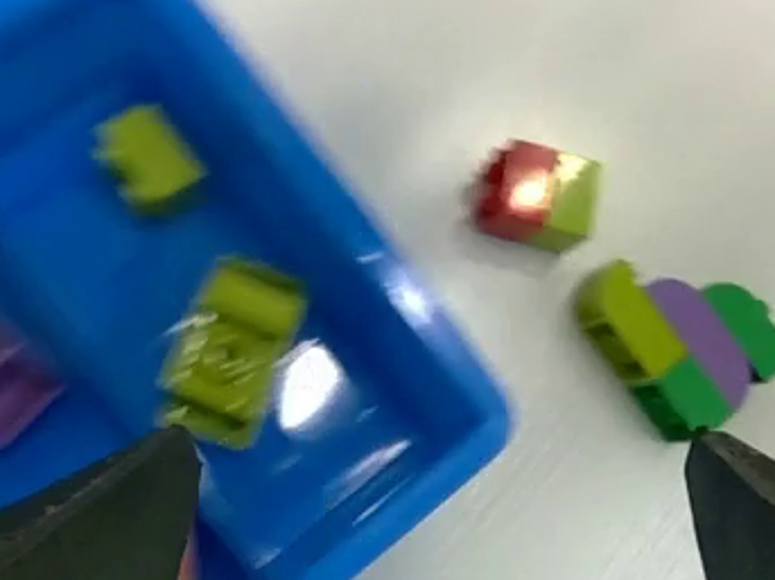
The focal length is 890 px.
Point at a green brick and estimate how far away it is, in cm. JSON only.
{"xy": [617, 317], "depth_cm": 34.4}
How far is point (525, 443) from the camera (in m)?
0.360
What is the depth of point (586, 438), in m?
0.366
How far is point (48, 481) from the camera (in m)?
0.308
